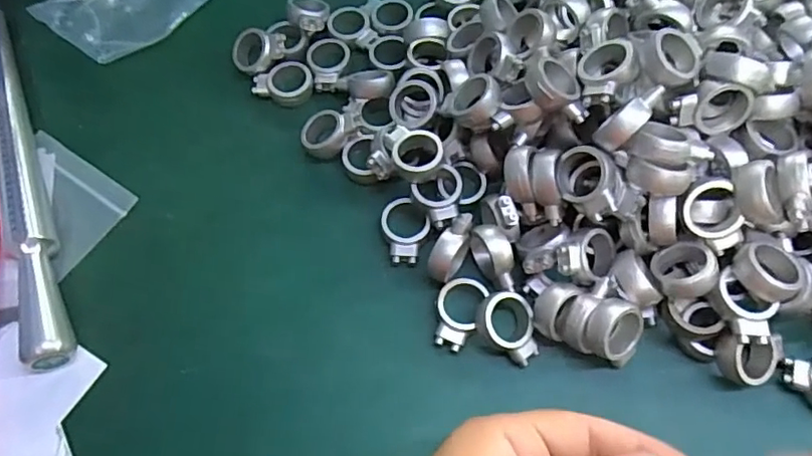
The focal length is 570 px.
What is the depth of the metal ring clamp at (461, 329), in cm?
26.8
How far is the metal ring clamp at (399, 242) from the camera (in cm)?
28.7
